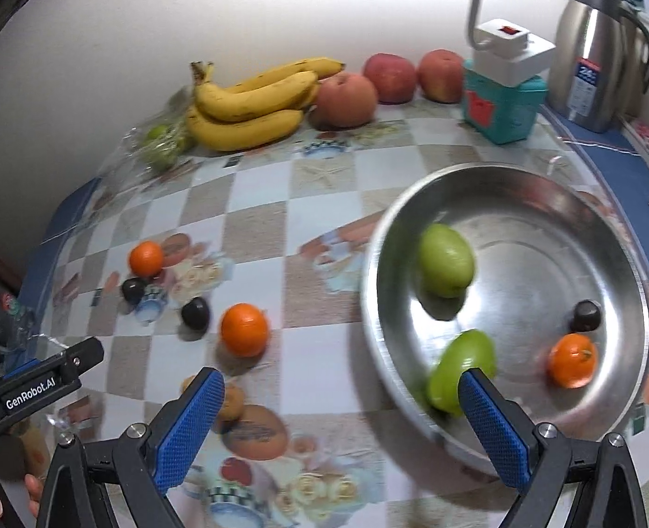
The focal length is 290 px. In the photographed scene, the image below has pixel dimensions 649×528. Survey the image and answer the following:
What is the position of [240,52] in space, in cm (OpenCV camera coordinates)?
(-13.2, -32.8, 33.7)

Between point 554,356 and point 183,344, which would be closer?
point 554,356

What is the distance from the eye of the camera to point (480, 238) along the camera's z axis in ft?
0.672

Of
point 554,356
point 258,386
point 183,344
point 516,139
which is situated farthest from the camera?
point 516,139

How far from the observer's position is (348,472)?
0.142 metres

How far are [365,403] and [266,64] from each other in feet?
1.484

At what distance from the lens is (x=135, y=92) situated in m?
0.370

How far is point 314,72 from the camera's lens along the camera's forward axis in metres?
0.299

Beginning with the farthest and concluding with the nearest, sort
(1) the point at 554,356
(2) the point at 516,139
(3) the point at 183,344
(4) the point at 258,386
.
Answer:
(2) the point at 516,139 → (3) the point at 183,344 → (4) the point at 258,386 → (1) the point at 554,356

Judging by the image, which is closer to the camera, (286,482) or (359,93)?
(286,482)

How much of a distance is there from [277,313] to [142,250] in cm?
15.9

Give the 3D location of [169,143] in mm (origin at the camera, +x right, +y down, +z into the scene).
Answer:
(-220, -175, 337)

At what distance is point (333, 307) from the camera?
0.668 feet

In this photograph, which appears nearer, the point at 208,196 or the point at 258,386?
the point at 258,386

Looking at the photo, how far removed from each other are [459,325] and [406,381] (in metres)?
0.062

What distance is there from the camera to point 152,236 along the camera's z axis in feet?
0.971

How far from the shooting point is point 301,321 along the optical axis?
203 millimetres

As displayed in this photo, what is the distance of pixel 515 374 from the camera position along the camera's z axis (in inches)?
5.86

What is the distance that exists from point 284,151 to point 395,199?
0.148m

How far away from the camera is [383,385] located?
16.8cm

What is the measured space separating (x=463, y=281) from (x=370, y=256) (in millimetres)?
62

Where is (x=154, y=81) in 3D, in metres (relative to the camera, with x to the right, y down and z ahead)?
(-0.301, -0.330, 0.362)

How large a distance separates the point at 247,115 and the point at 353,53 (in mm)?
189
